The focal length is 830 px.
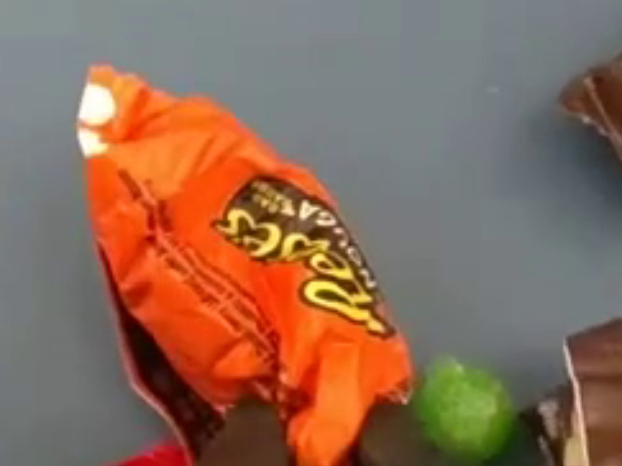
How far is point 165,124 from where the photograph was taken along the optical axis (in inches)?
4.25

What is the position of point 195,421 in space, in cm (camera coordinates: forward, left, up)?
(10.8, 1.5, -2.5)

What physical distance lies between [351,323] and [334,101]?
0.176ft

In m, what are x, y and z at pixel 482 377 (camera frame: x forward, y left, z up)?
(0.123, -0.025, -0.021)

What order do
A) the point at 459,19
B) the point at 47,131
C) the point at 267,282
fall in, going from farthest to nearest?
the point at 459,19, the point at 47,131, the point at 267,282

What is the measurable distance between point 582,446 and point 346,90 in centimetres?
7.0

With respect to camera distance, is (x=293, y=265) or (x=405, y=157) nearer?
(x=293, y=265)

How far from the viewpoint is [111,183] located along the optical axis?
10.4 centimetres

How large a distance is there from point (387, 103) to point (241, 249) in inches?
2.05

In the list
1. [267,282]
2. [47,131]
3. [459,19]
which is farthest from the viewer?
[459,19]

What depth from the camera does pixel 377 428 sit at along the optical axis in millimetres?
96

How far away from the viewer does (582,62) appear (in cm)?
15.8

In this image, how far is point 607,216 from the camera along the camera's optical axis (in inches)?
5.78

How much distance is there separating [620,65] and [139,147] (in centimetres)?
8.3

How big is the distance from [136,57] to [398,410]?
74mm

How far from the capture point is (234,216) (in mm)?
106

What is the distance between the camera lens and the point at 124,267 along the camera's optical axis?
0.340 feet

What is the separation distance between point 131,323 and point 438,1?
0.281ft

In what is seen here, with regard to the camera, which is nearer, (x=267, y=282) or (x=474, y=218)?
(x=267, y=282)

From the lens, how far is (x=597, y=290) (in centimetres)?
14.1

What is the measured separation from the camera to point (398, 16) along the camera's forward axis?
0.153 metres

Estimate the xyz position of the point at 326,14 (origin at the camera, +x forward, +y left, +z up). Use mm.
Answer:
(149, -2, 38)
